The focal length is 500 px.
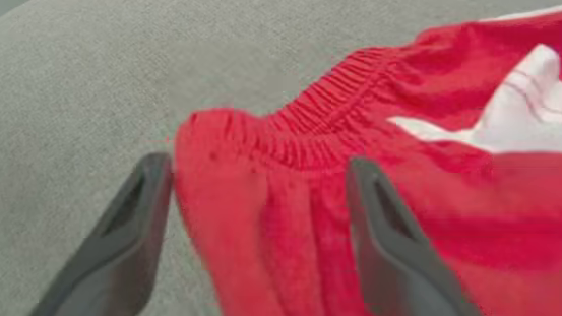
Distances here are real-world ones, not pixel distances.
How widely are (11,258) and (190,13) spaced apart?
170 millimetres

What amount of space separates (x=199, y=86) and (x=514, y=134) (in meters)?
0.141

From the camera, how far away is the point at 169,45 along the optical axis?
0.271 metres

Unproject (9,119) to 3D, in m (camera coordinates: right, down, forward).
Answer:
(-0.142, -0.020, 0.253)

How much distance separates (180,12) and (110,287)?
0.808ft

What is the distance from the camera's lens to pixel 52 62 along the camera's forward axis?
28.2 centimetres

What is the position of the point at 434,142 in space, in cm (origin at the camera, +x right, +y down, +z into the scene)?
(5.1, -0.5, 16.9)

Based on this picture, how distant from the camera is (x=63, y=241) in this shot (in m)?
0.191

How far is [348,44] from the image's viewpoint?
244mm

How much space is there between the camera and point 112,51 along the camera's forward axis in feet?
0.911

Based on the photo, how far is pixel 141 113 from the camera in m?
0.235

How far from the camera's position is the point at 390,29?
246mm

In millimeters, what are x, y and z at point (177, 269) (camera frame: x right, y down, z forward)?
(-36, 38, 172)

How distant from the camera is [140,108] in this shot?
0.779 ft

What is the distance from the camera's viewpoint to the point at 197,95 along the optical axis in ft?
0.773
